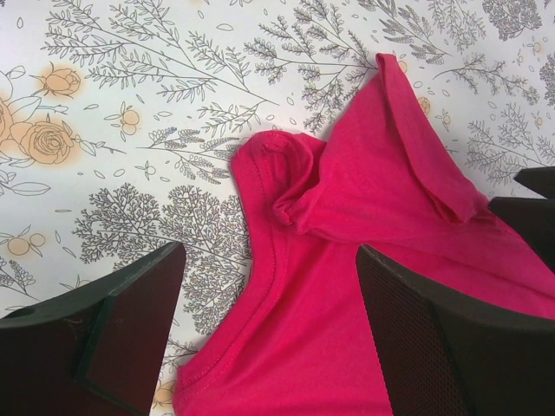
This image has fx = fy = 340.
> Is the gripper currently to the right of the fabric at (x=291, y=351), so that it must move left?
No
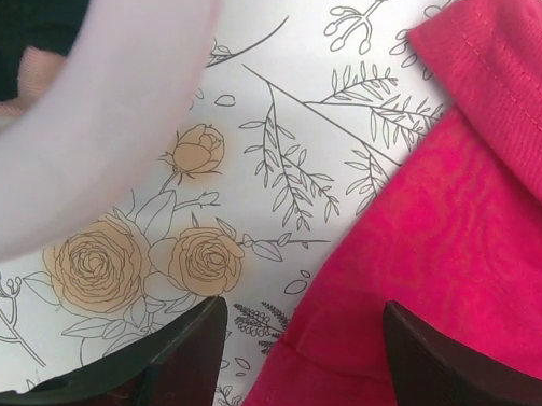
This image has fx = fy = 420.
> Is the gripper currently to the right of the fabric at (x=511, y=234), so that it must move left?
No
